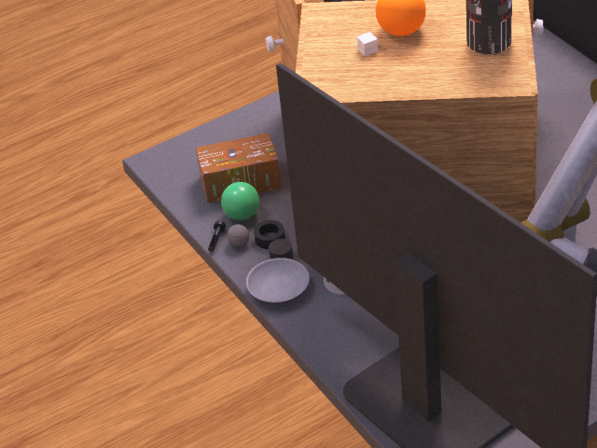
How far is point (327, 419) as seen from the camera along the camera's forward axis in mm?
3368

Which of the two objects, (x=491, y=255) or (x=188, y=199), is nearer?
(x=491, y=255)

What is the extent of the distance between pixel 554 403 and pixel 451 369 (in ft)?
0.672

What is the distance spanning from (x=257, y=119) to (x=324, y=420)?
0.944 meters

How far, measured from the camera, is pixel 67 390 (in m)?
3.502

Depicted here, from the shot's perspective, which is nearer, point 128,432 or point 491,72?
point 491,72

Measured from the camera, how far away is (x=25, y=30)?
465.0 centimetres

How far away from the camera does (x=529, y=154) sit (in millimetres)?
2201

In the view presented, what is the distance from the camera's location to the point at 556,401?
1856mm

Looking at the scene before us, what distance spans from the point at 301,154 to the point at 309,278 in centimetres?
30.5

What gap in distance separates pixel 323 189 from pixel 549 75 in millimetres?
774

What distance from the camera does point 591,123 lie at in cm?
195.3

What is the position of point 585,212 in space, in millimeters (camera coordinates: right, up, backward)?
(421, 17, -2210)

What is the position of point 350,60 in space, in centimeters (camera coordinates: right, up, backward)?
(7.7, 24.3, -223.2)

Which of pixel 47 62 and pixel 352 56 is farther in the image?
pixel 47 62

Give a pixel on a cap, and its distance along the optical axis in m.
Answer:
[281,249], 2.376 m

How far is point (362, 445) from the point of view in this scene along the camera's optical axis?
330.4cm

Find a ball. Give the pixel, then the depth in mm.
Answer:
(238,235), 2400 mm

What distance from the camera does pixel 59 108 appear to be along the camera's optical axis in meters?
4.330
